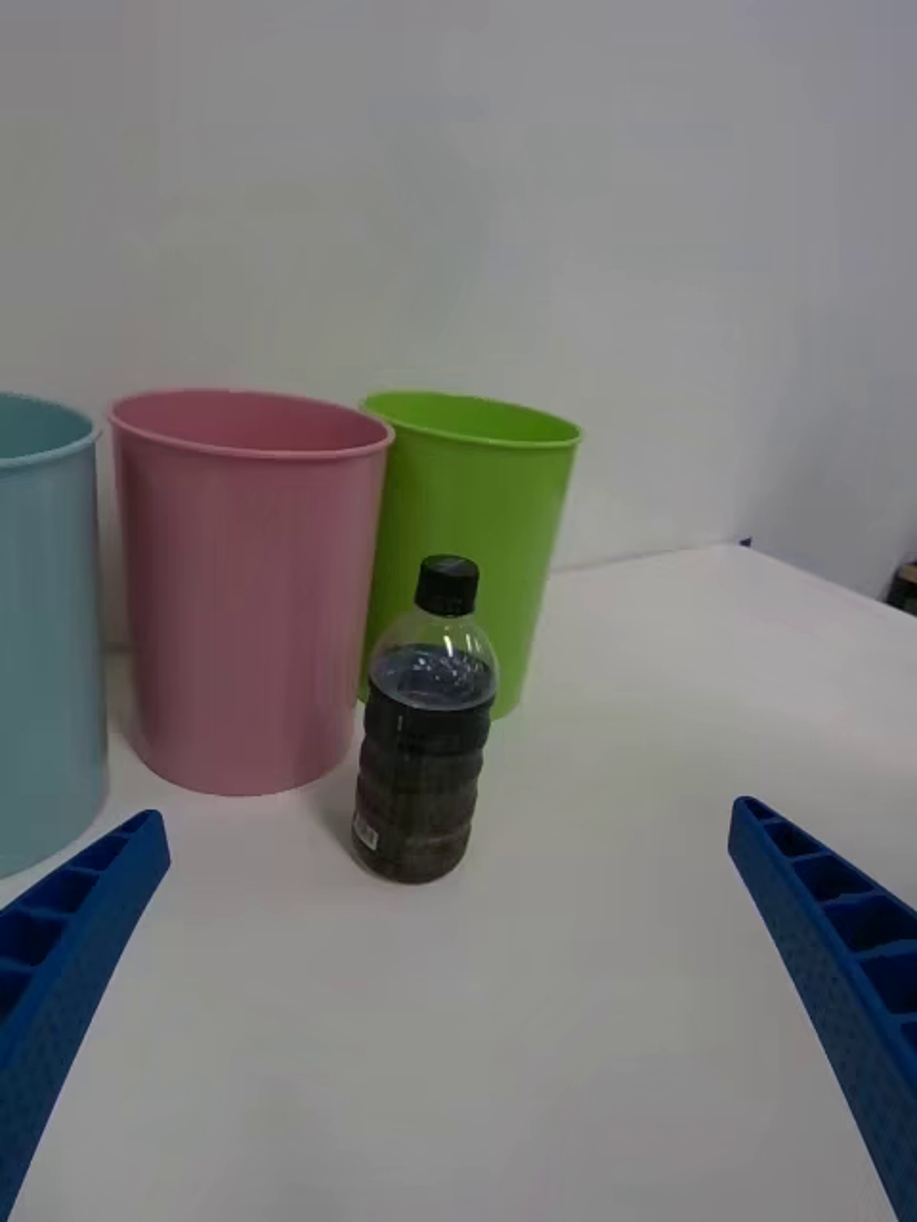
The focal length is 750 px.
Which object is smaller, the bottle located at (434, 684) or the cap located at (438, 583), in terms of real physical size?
The cap
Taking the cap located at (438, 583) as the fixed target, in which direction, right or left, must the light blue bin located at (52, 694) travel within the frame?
Right
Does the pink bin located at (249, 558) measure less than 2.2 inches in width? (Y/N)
N
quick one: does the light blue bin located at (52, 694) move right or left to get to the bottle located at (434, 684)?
Right
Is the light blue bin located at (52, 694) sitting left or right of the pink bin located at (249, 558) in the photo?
Left
